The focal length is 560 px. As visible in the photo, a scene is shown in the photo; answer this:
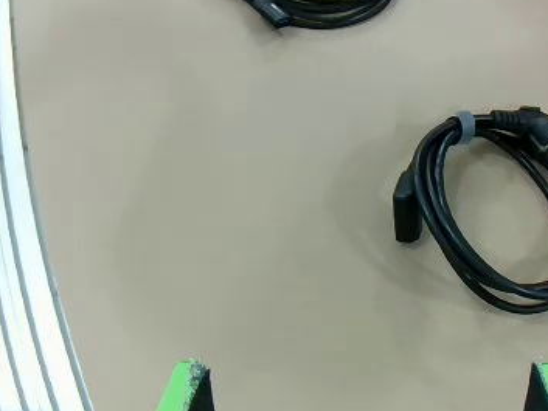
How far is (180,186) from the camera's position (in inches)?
15.00

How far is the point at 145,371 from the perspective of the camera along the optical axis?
1.086ft

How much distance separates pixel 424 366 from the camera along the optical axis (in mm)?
331

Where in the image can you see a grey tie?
(466, 126)

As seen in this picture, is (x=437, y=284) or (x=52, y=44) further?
(x=52, y=44)

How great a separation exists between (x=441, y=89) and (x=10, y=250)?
42.6 centimetres

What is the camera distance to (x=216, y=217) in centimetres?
37.1

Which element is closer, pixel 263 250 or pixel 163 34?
pixel 263 250

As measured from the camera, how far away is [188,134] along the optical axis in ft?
1.305

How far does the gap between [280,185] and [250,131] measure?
48mm

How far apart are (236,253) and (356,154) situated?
0.109 metres

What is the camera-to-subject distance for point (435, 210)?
1.116ft

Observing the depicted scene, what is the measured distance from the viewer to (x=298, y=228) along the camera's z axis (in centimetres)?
36.9

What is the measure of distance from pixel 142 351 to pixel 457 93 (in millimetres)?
295

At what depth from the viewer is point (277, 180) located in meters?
0.382

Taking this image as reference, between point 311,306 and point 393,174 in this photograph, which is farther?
point 393,174

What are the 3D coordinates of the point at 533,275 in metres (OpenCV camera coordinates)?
(0.176, 0.047, 0.354)

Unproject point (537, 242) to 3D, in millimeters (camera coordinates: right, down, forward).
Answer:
(184, 25, 364)
